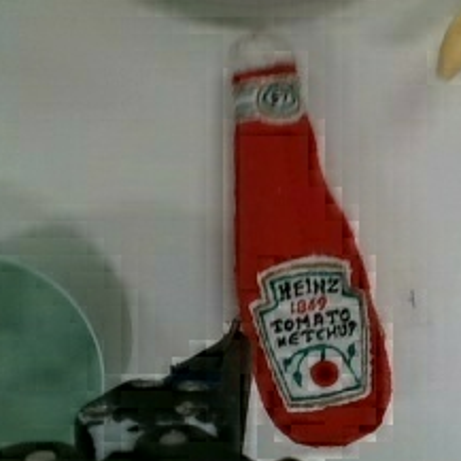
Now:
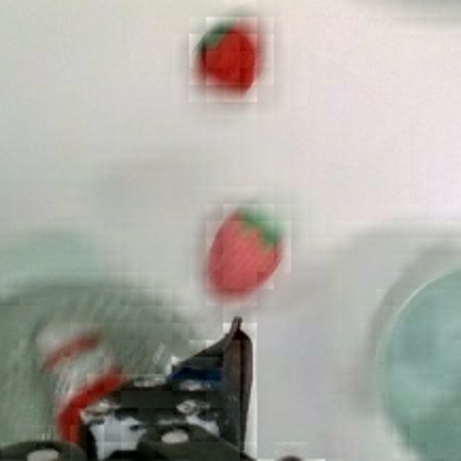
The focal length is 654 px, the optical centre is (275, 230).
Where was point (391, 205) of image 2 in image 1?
out of view
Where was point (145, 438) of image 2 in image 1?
on the gripper
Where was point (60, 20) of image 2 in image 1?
out of view
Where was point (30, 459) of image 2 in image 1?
on the gripper
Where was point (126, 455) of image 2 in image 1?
on the gripper
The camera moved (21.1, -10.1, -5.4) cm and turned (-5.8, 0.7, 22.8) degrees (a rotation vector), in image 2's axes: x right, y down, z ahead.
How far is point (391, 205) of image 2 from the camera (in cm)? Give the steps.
Match in image 1: out of view, so can't triangulate
Depth ≈ 41.8 cm
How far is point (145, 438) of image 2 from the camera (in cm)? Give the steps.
Match in image 1: it moves with the camera, so can't triangulate
Depth ≈ 10.1 cm
